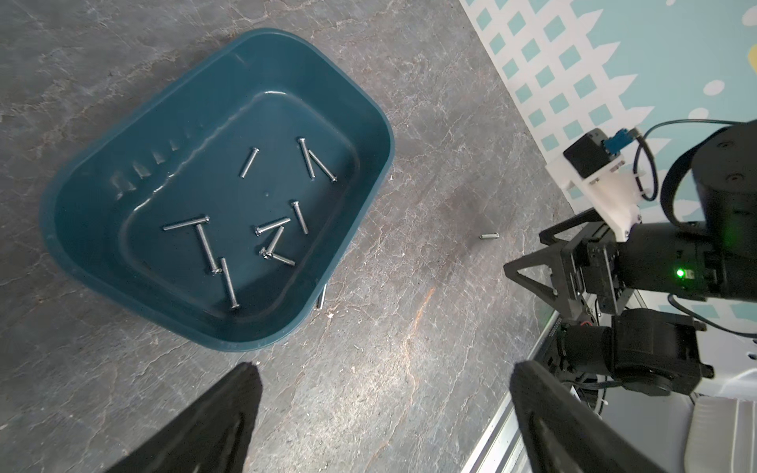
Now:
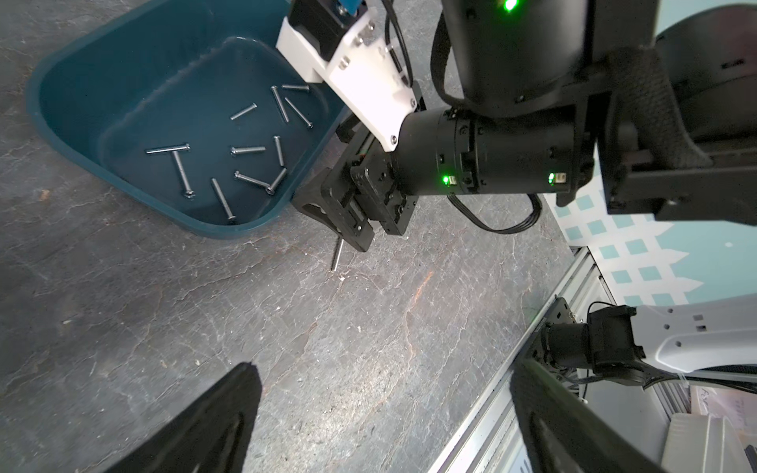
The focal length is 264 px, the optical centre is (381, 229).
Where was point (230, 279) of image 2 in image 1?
hidden
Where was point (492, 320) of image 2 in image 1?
[502, 331]
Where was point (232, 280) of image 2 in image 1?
hidden
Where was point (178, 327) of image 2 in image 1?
[140, 407]
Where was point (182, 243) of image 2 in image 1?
hidden
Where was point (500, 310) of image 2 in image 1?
[511, 318]
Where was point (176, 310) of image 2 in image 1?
[136, 388]
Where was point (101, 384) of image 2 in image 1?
out of view
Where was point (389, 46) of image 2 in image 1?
moved
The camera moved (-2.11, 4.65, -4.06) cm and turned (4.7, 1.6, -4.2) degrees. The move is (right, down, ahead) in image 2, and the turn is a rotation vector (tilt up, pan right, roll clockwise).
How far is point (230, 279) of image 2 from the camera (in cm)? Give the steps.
In image 1: hidden, so can't triangulate
Depth ≈ 24.0 cm
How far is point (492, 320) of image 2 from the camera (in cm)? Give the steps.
In image 1: (502, 331)
Lens distortion: small
Corrected for the turn = (502, 331) rotated by (-4.7, -1.6, 4.2) degrees = (489, 364)
Disparity in y = 364 - 320 = 44 px
Pixels from centre = 364 - 229 = 135 px
Depth = (focal length * move down - pixels from centre * move ahead) / disparity = (264 * 4.65 - 135 * (-4.06)) / 44 = (1227.6 - (-548.1)) / 44 = 1775.7 / 44 = 40.4 cm
